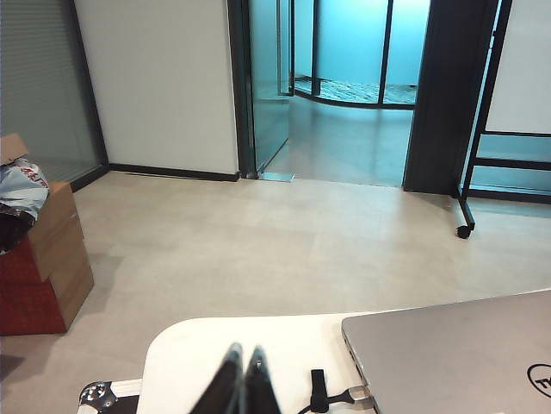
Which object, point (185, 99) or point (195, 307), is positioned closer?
point (195, 307)

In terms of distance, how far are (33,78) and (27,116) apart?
201mm

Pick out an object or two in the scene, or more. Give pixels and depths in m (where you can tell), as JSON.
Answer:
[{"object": "laptop", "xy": [456, 354], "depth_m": 0.379}, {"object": "table", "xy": [199, 346], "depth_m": 0.416}, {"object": "charging cable", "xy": [320, 392]}]

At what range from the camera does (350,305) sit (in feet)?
4.83

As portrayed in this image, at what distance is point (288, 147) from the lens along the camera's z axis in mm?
3172

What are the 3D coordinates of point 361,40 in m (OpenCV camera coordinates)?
(0.559, -1.193, 2.805)

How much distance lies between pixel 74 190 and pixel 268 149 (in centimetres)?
128.6

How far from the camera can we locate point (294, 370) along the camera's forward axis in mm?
388

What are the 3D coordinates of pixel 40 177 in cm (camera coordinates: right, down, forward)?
(-77.4, -9.8, 125.3)

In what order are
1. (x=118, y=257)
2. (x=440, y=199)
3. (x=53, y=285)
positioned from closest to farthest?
1. (x=53, y=285)
2. (x=118, y=257)
3. (x=440, y=199)

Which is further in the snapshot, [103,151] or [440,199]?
[103,151]

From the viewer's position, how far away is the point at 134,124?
101.03 inches

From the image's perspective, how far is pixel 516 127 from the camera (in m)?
1.84

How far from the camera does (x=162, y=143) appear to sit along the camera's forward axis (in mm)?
2584

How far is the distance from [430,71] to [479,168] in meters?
0.66

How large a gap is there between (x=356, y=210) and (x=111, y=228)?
51.54 inches

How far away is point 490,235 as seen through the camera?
6.271 ft

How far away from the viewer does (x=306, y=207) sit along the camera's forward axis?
2.21m
